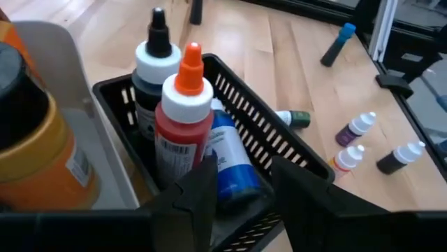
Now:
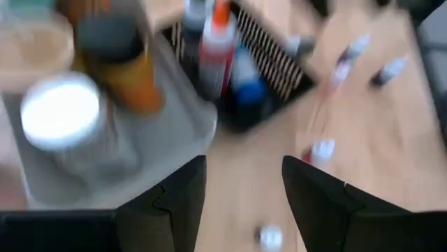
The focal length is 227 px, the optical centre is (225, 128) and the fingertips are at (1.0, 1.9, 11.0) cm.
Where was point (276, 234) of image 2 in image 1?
out of view
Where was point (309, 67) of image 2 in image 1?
[309, 148]
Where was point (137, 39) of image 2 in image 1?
[27, 83]
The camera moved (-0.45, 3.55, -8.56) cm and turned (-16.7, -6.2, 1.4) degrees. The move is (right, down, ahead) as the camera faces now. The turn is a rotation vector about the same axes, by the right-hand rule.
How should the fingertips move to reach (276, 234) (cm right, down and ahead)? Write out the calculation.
Match in image 1: out of view, so can't triangulate
Depth ~ 19.3 cm
Right of the camera = (x - centre x) * depth / focal length = (276 - 225) * 19.3 / 227 = 4.3 cm
Down from the camera = (y - centre y) * depth / focal length = (234 - 128) * 19.3 / 227 = 9.0 cm
From the fingertips = (right, down, depth) - fingertips = (4.3, 9.0, 19.3) - (1.0, 1.9, 11.0) = (3.3, 7.1, 8.3) cm
Between the fingers? no
